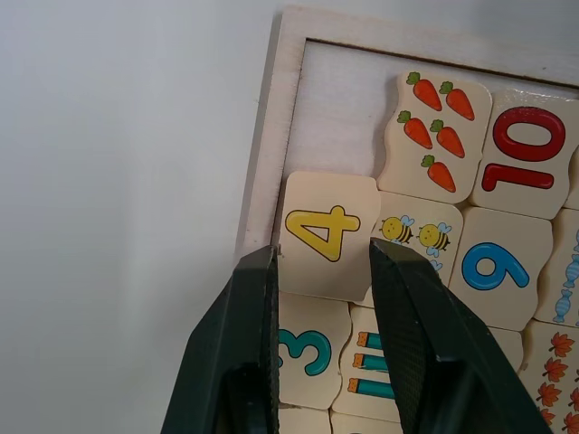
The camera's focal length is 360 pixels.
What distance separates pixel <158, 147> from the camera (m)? Maybe 0.113m.
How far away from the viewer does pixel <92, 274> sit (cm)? It's 11.8cm away.
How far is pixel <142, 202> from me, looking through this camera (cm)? 11.5cm.
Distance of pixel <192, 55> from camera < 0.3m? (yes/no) yes
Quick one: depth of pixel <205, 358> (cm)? It's about 6.2cm away.
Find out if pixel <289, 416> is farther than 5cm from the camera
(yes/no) yes
